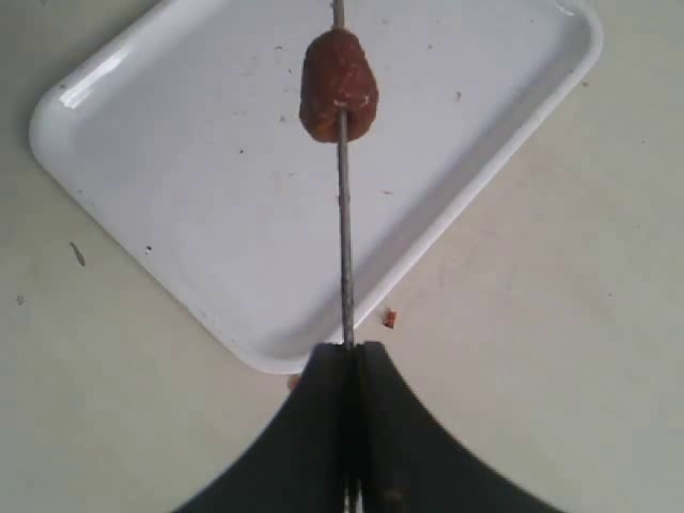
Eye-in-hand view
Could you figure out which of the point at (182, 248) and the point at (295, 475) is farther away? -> the point at (182, 248)
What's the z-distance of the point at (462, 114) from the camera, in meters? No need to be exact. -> 0.27 metres
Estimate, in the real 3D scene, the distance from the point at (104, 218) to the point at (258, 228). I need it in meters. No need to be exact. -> 0.07 metres
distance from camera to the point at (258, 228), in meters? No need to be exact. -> 0.26 metres
